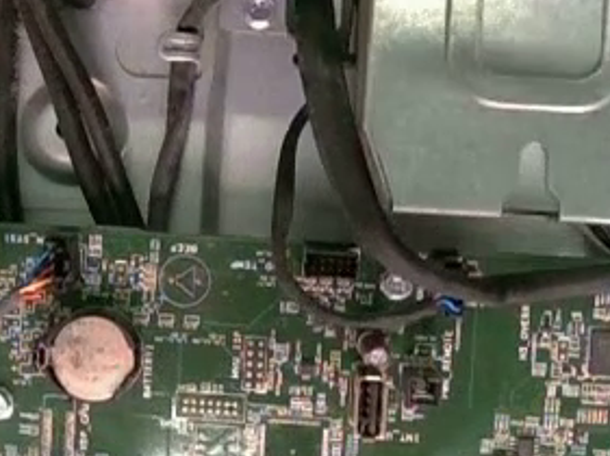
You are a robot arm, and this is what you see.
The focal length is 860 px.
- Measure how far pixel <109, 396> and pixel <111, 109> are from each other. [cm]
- 7.3 cm
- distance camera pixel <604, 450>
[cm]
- 20.9 cm
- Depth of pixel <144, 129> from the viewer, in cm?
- 22.0 cm
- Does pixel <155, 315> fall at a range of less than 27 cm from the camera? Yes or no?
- Yes
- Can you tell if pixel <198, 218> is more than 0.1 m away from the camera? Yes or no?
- Yes
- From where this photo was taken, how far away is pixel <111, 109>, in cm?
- 22.0 cm
